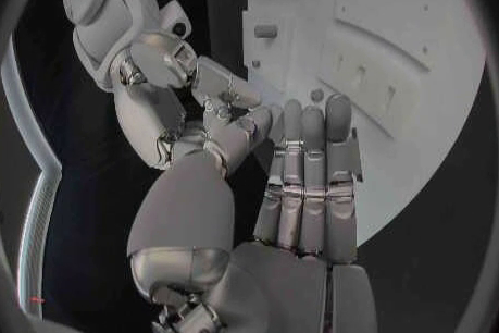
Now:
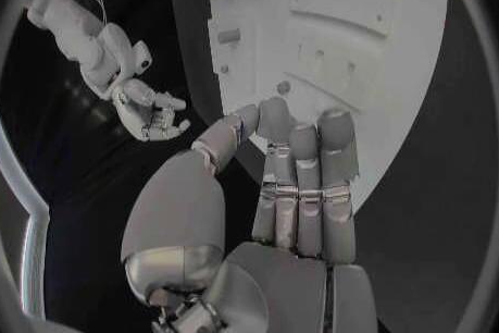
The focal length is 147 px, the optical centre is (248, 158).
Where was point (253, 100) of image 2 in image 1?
[281, 101]
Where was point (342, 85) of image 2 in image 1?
[379, 108]
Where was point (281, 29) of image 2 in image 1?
[321, 36]
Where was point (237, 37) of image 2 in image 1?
[273, 34]
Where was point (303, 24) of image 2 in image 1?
[346, 35]
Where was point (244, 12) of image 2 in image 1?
[283, 10]
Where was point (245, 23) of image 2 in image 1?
[283, 21]
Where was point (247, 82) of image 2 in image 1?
[278, 82]
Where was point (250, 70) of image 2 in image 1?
[283, 70]
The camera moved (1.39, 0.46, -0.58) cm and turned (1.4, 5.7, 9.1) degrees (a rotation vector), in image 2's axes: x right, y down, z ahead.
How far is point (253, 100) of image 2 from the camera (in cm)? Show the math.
Match in image 1: (281, 101)
Lens distortion: too large to triangulate
Depth: about 28.1 cm
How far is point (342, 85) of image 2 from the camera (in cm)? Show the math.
Match in image 1: (379, 108)
Lens distortion: too large to triangulate
Depth: about 13.0 cm
